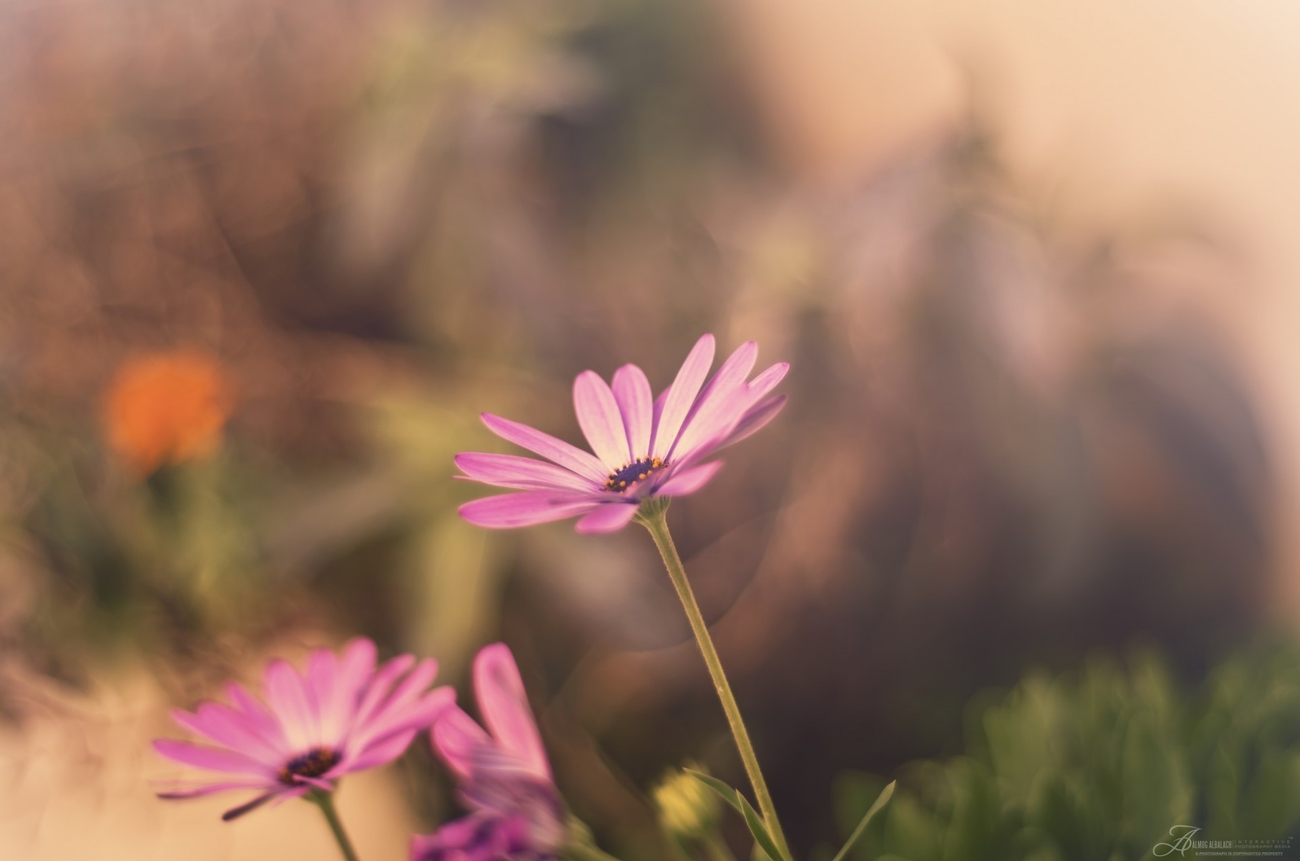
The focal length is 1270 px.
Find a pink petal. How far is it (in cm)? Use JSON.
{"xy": [524, 509], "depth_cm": 19.7}
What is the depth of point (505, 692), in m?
0.234
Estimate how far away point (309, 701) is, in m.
0.253
